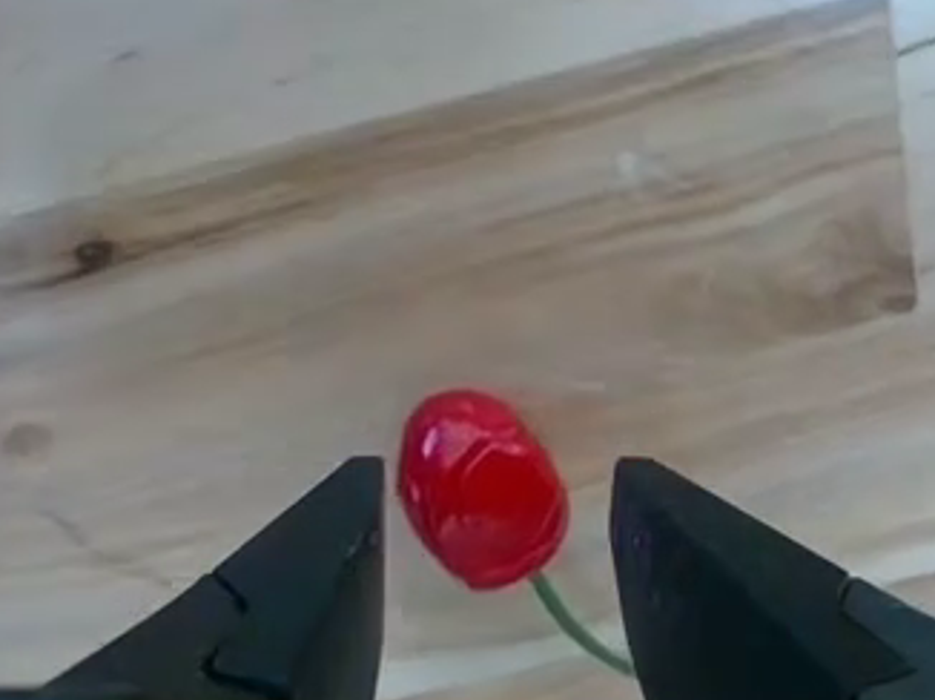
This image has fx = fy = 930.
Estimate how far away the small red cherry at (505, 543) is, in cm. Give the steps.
Physical size ≈ 1.8 cm
Opposite edges: (443, 567), (570, 520)
Size in the image = sqrt((570 - 443)^2 + (567 - 520)^2) = 135 px
Depth = focal length * physical size / size in the image = 930 * 1.8 / 135 = 12.4 cm
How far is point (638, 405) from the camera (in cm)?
13.2
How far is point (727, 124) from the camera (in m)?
0.119
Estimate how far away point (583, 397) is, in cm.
13.1
